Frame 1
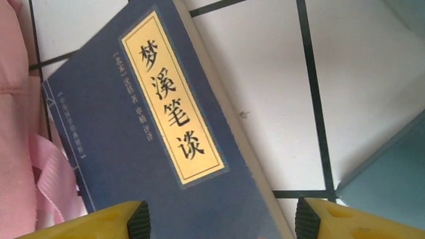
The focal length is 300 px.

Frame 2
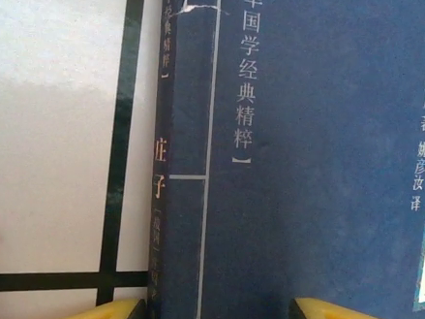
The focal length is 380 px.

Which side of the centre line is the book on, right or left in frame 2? right
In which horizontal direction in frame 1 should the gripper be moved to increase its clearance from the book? right
